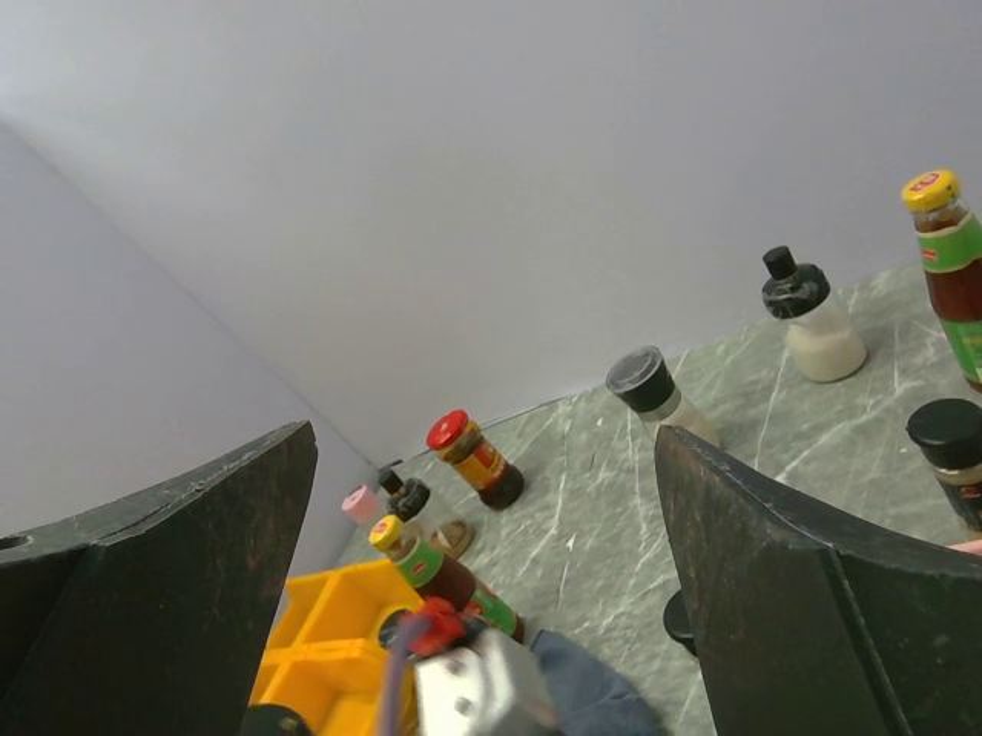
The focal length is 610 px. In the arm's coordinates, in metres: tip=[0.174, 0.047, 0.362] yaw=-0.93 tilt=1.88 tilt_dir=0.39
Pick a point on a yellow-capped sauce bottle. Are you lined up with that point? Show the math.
Yellow-capped sauce bottle: pixel (949, 230)
Going straight down, the gripper lands: below the image
Offset right in the image ~ 0.232 m
Offset up in the image ~ 0.292 m
Image right, in the arm's axes = (cos(yaw), sin(yaw)) = (cos(-0.93), sin(-0.93)) = (0.598, -0.802)
Image up, in the arm's axes = (-sin(yaw), cos(yaw)) = (0.802, 0.598)
Move = offset right * image right + offset up * image up = 0.232 * (0.598, -0.802) + 0.292 * (0.802, 0.598) = (0.373, -0.011) m
New position = tip + move = (0.174, 0.047) + (0.373, -0.011) = (0.547, 0.036) m
Distance to move = sqrt(0.373**2 + (-0.011)**2) = 0.373 m
Lined up (within 0.02 m)? 0.373 >= 0.02, so no
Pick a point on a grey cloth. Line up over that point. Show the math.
Grey cloth: pixel (599, 704)
Going straight down, the gripper lands: below the image
Offset right in the image ~ -0.161 m
Offset up in the image ~ 0.167 m
Image right, in the arm's axes = (cos(yaw), sin(yaw)) = (cos(-0.93), sin(-0.93)) = (0.598, -0.802)
Image up, in the arm's axes = (-sin(yaw), cos(yaw)) = (0.802, 0.598)
Move = offset right * image right + offset up * image up = -0.161 * (0.598, -0.802) + 0.167 * (0.802, 0.598) = (0.038, 0.229) m
New position = tip + move = (0.174, 0.047) + (0.038, 0.229) = (0.212, 0.276) m
Distance to move = sqrt(0.038**2 + 0.229**2) = 0.232 m
Lined up already (within 0.02 m)? 0.232 >= 0.02, so no
